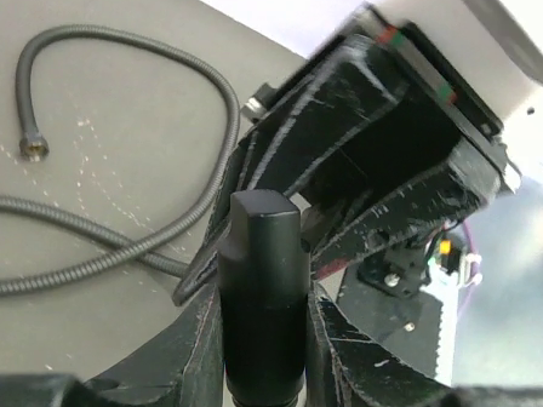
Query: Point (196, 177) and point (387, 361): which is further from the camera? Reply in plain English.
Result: Probably point (196, 177).
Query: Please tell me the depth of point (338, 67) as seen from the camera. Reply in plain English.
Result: Point (338, 67) sits about 14.4 centimetres away.
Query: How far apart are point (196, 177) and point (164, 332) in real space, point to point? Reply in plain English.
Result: It's about 40.6 centimetres.
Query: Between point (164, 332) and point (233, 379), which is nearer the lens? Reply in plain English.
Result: Point (164, 332) is in front.
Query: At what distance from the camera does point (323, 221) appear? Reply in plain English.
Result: 20.1 centimetres from the camera.
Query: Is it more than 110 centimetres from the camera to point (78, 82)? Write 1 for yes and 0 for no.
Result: 0
